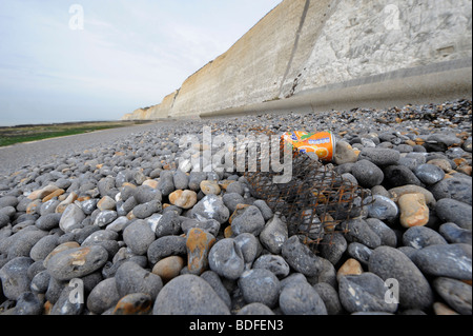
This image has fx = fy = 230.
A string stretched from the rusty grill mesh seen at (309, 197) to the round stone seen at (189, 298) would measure 238mm.
